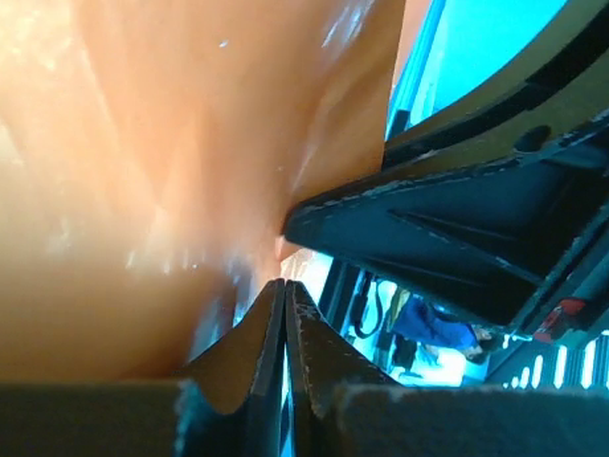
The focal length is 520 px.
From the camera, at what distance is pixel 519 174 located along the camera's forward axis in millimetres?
152

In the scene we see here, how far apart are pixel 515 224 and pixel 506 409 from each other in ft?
0.471

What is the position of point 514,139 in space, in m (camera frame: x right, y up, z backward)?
(0.062, 0.026, -0.155)

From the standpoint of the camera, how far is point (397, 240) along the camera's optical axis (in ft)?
0.567

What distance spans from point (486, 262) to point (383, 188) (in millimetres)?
43

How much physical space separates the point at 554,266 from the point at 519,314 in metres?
0.021

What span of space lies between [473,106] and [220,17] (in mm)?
109

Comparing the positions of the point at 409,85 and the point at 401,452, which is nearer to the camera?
the point at 401,452

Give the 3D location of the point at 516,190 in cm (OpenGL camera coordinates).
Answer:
(6.3, 1.1, -15.6)

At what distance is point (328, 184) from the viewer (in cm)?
17.9

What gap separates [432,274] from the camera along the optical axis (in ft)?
0.587

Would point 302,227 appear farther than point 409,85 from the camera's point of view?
No

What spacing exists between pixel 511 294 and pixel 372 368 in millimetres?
107

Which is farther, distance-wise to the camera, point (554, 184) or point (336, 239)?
point (336, 239)

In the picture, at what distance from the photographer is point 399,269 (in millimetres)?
180

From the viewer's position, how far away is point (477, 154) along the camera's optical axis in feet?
0.520

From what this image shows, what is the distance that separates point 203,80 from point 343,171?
0.256 feet

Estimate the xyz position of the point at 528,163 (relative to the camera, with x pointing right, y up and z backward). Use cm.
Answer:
(6.4, 1.8, -14.9)

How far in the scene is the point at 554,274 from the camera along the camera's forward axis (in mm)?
160

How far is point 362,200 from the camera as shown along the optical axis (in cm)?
16.7

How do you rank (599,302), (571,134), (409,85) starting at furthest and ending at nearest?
(409,85), (599,302), (571,134)

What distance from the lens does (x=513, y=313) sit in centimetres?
17.0

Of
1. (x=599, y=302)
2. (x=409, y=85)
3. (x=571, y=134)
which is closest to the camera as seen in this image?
(x=571, y=134)
